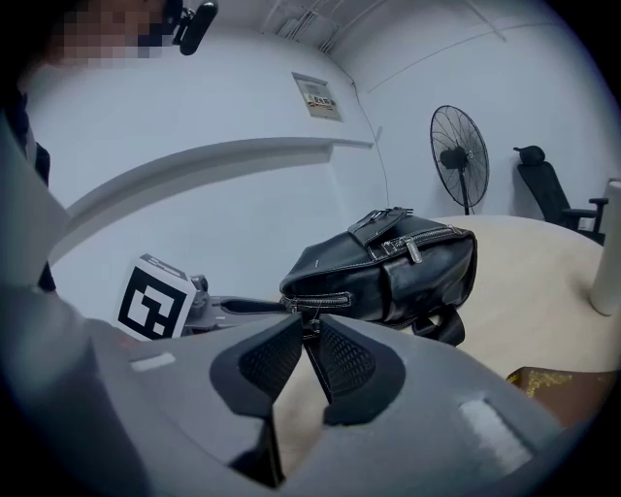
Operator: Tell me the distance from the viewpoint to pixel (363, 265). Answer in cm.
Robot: Around 16.8 cm.
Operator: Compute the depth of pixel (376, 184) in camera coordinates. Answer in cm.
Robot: Looks like 141.9 cm.
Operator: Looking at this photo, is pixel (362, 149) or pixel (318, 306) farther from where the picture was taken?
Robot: Pixel (362, 149) is the more distant one.
